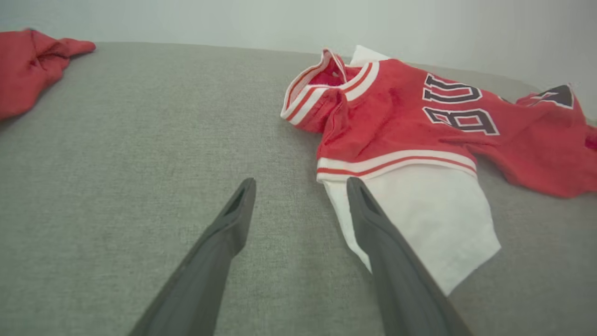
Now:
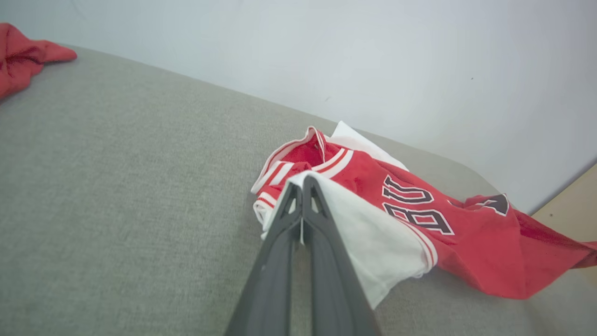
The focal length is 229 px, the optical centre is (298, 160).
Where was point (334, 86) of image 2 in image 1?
[348, 20]
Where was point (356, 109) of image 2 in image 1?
[377, 41]
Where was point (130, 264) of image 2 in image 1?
[180, 193]
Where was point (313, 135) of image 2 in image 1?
[330, 59]
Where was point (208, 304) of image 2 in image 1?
[255, 217]
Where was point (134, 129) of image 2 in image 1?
[158, 90]
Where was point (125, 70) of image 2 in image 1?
[140, 48]
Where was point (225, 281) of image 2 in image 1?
[267, 197]
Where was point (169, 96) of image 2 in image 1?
[183, 60]
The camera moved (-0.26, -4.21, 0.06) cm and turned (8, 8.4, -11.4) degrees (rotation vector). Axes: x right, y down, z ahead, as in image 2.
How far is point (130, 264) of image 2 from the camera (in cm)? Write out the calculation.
Same point in image 1: (180, 193)
Lens distortion: too large to triangulate
Estimated depth ~ 14.5 cm
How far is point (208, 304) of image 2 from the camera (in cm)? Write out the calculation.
Same point in image 1: (255, 217)
Lens distortion: small
With the camera's turn undone = (255, 217) rotated by (-8, -8.4, 11.4) degrees = (201, 241)
Disparity in y = 241 - 304 = -63 px
Pixels from centre = 241 - 160 = 81 px
Depth = (focal length * move down - pixels from centre * move ahead) / disparity = (229 * (-4.21) - 81 * 0.06) / (-63) = (-964.09 - 4.86) / (-63) = -968.95 / (-63) = 15.4 cm
